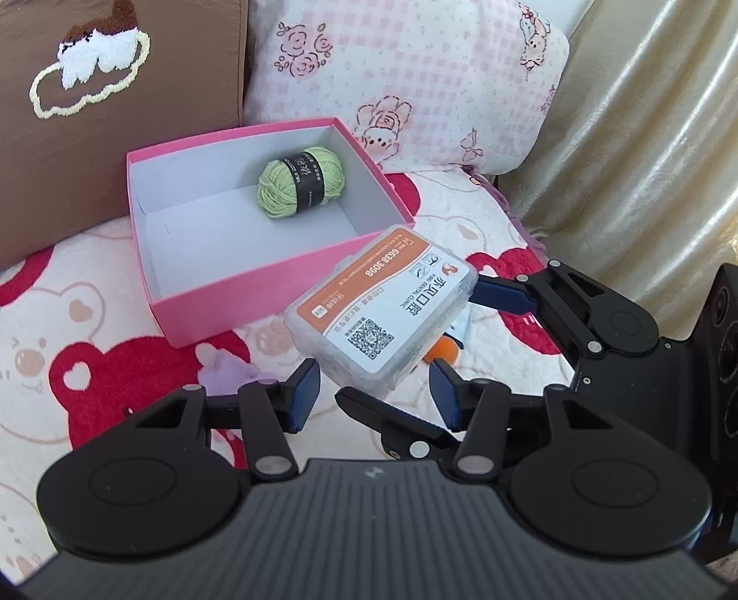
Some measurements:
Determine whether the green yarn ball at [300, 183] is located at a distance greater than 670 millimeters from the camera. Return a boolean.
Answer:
false
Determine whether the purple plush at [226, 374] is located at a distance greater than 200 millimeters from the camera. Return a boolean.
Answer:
true
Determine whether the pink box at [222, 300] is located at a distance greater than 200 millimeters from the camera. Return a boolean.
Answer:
true
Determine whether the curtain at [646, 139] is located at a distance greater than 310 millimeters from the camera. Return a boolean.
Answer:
true
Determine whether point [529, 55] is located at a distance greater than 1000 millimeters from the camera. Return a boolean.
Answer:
false
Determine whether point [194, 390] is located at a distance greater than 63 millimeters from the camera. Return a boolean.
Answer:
true
